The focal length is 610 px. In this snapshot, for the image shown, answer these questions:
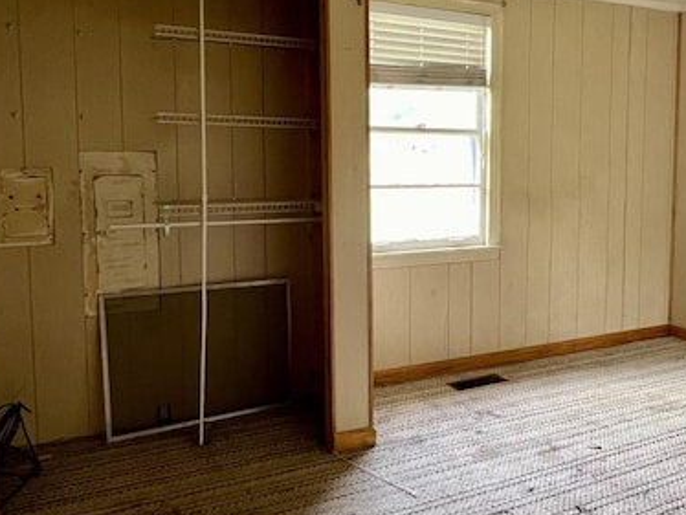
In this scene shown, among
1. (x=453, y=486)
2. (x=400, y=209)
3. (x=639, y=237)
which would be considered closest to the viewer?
(x=453, y=486)

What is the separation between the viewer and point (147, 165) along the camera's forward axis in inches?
115

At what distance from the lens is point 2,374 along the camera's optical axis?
9.32 ft

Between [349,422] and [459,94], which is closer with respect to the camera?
[349,422]

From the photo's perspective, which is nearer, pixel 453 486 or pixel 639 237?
pixel 453 486

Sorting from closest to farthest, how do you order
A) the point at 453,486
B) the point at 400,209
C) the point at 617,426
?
the point at 453,486
the point at 617,426
the point at 400,209

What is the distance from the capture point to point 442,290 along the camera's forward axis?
3.67 metres

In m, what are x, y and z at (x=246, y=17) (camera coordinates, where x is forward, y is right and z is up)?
(3.01, -0.48, 1.21)

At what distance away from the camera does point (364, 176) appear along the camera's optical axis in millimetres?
2635

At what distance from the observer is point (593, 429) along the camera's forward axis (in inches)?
116

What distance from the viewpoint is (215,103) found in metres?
3.01

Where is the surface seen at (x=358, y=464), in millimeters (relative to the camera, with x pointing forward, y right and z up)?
(2695, 75, -883)

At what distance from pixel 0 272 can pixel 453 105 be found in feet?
8.19

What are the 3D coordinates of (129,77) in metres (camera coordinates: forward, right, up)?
(2.85, -0.98, 0.84)

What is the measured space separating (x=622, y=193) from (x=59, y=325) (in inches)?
139

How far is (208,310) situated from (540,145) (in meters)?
2.26

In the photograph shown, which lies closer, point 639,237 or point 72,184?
point 72,184

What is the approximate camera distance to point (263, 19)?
3047 millimetres

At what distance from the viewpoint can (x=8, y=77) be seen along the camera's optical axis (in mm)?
2669

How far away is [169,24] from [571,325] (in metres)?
3.09

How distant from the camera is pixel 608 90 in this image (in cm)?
394

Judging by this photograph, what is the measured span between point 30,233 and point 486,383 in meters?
2.50

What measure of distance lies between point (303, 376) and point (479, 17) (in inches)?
91.5
